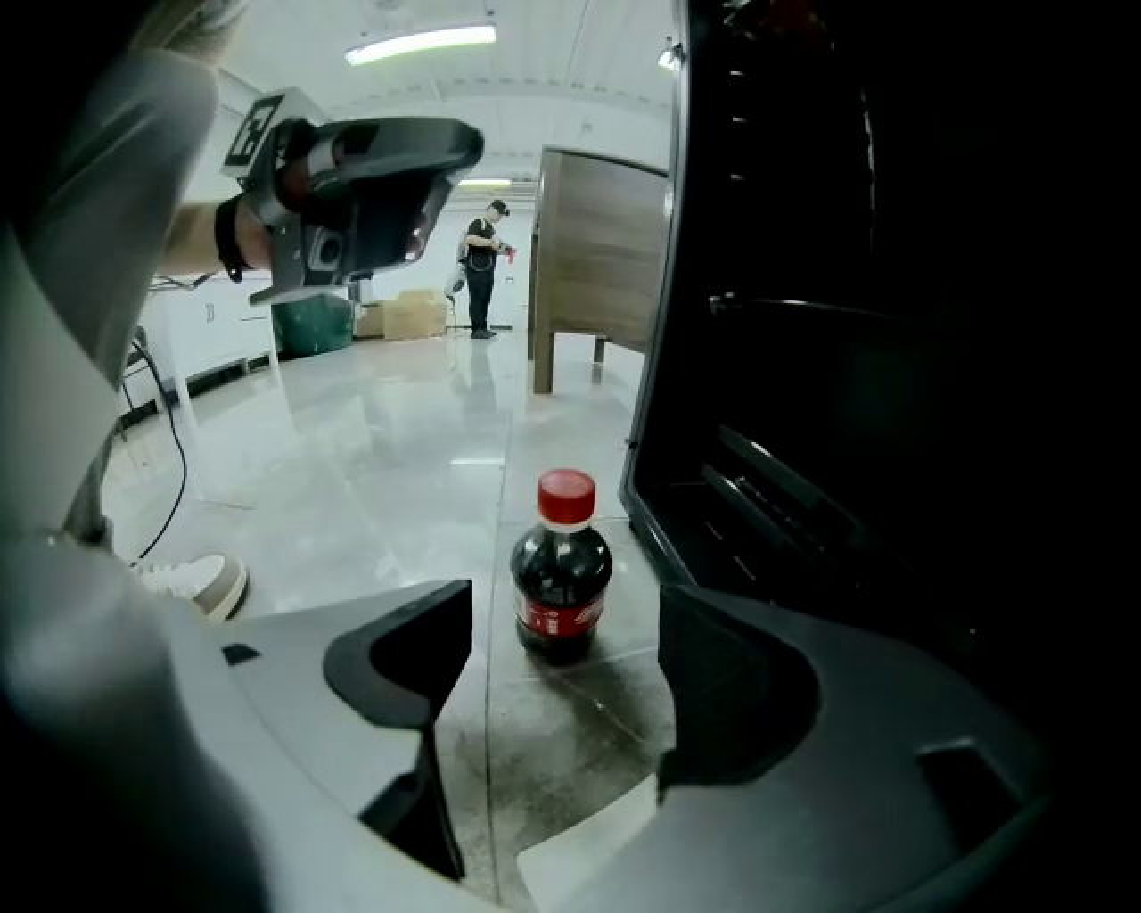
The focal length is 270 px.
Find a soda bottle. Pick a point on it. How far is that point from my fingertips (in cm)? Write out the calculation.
Where the fingertips would meet: at (555, 579), depth ≈ 10.7 cm
Soda bottle: at (562, 573), depth ≈ 13.5 cm
Forward = object depth − fingertip depth = 13.5 − 10.7 = 2.8 cm
Right of the fingertips ≈ 0.2 cm
Down from the fingertips ≈ 1.1 cm
Distance = √(forward² + right² + down²) = √(2.8² + 0.2² + 1.1²) = 3.0 cm
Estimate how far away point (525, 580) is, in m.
0.14
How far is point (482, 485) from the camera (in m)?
0.40
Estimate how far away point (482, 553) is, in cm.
28.1
